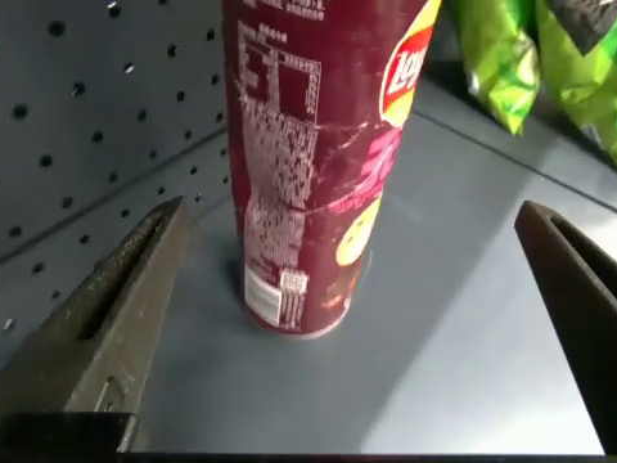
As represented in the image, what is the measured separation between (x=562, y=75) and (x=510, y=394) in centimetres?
26.9

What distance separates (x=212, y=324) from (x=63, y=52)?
0.136 meters

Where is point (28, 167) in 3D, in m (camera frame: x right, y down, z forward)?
(-0.112, -0.025, 0.170)

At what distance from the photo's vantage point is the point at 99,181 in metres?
0.202

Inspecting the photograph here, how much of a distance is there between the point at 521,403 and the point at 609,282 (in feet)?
0.496

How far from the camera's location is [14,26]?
139mm

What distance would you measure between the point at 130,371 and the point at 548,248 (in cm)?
10.2

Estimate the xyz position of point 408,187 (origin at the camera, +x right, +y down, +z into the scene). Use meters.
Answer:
(0.073, -0.032, 0.310)

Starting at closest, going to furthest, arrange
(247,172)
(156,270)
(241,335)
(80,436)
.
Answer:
(80,436) < (156,270) < (247,172) < (241,335)

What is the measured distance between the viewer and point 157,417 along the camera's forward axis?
186 millimetres

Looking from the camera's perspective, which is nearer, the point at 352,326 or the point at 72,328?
the point at 72,328

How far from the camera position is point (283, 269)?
17.7 cm

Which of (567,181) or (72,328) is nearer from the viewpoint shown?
(72,328)

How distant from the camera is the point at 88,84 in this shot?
17.1 centimetres

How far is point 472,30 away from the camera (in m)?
0.347

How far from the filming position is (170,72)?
0.200 meters

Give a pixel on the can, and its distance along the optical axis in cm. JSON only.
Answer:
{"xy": [314, 167], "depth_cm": 13.4}

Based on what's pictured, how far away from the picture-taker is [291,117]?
12.3 centimetres
